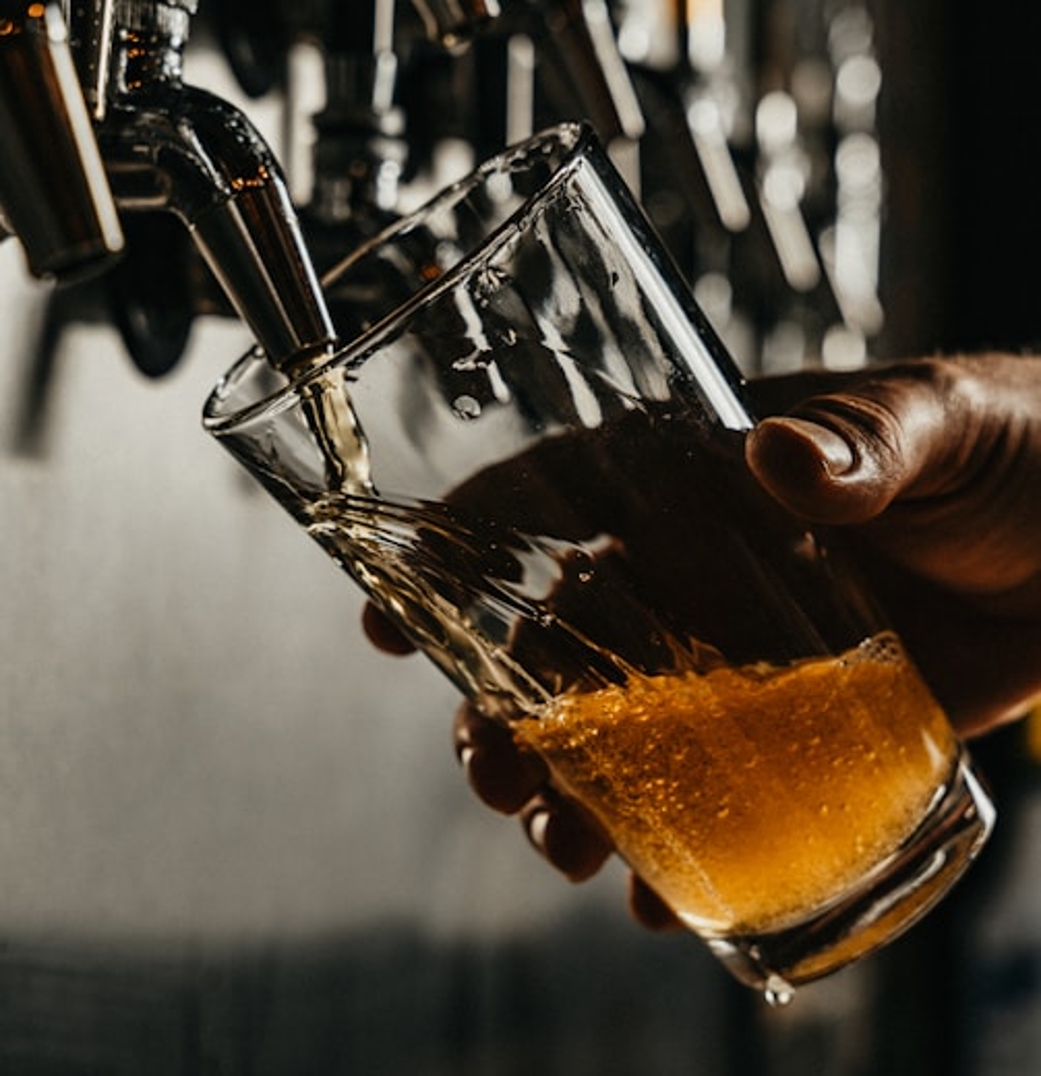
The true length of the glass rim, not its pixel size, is 84mm.
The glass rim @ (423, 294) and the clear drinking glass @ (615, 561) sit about 61mm from each other.
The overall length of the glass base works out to 57mm.
